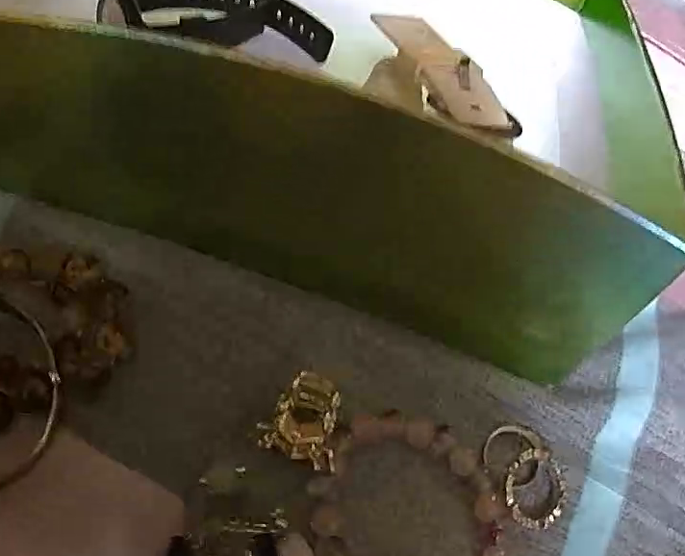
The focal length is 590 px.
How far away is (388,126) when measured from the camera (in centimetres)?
12.2

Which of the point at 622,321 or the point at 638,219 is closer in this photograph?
the point at 638,219

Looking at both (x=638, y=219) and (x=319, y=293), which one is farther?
(x=319, y=293)

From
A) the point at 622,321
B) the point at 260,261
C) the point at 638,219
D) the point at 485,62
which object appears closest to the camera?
the point at 638,219

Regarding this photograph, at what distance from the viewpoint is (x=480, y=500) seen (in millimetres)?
150

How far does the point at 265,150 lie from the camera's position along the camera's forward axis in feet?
0.446

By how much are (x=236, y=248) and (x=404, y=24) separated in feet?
0.300

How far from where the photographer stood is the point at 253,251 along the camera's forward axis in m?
0.167

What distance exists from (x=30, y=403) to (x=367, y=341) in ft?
0.311

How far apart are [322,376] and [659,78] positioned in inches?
13.24

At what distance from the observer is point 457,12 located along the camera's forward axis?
0.947ft

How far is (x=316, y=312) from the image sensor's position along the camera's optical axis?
17.1 centimetres

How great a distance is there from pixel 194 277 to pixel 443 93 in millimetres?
87

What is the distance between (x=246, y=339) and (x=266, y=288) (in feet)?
0.060

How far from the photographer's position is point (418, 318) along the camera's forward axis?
0.556 ft

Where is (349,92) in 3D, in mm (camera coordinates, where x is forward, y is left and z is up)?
(118, -3, 38)

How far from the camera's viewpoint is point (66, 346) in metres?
0.146

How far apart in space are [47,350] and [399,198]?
99 mm

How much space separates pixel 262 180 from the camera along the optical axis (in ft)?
0.471

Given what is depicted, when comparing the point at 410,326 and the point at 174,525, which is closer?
the point at 174,525

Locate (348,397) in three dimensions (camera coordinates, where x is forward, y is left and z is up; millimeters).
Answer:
(158, -2, -32)

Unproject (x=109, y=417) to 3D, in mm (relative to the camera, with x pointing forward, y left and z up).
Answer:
(139, 59, -34)

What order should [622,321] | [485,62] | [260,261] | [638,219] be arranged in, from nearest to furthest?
[638,219], [622,321], [260,261], [485,62]
